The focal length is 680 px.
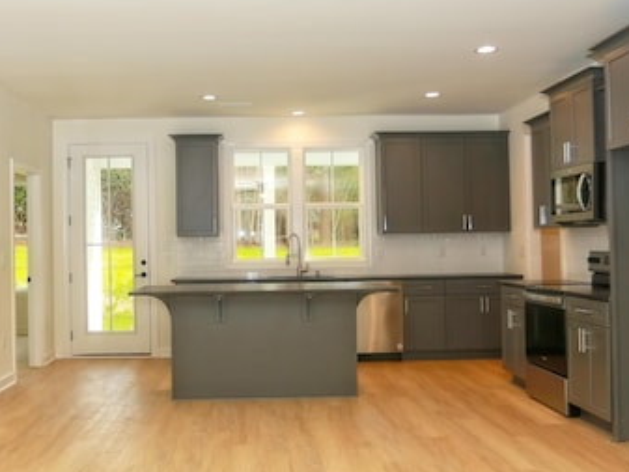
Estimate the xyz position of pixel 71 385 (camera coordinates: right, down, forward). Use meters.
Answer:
(-2.19, 1.34, 6.02)

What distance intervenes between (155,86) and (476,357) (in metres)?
4.26

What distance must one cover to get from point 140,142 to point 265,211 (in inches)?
62.6

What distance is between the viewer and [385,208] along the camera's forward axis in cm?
749

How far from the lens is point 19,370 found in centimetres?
675

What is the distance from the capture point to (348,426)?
4.71 meters

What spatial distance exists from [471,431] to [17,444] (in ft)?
9.62

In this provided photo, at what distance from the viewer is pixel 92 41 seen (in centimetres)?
457

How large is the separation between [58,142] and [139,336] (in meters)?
2.34

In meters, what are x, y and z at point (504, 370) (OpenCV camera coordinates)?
(1.82, 1.29, 6.73)

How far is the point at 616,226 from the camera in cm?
436

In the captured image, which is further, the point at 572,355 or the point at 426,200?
the point at 426,200

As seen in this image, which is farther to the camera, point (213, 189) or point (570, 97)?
point (213, 189)

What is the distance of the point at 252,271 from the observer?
24.7ft

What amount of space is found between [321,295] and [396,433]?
4.34 ft

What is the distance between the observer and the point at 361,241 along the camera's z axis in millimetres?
7743

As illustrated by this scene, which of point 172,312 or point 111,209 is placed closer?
point 172,312

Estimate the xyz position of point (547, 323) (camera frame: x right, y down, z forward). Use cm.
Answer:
(174, 66, 529)

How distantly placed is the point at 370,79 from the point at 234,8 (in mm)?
2154

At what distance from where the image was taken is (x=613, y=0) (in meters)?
4.15

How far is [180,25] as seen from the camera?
14.1ft
